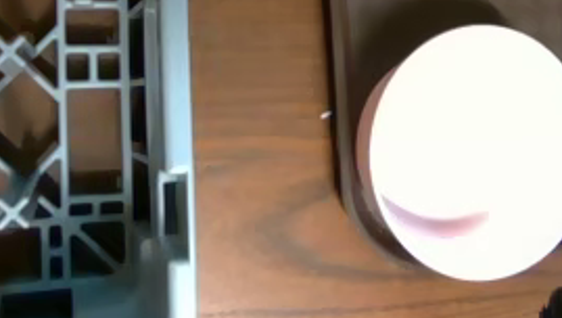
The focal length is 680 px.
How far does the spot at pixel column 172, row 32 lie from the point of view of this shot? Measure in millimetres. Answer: 225
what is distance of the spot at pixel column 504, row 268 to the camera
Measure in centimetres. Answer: 34.1
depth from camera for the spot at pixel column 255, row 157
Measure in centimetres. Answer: 34.0
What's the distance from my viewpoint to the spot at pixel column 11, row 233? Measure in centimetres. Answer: 30.3
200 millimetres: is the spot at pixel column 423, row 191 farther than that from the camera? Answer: Yes.
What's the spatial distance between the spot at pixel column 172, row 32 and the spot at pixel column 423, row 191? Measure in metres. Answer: 0.187
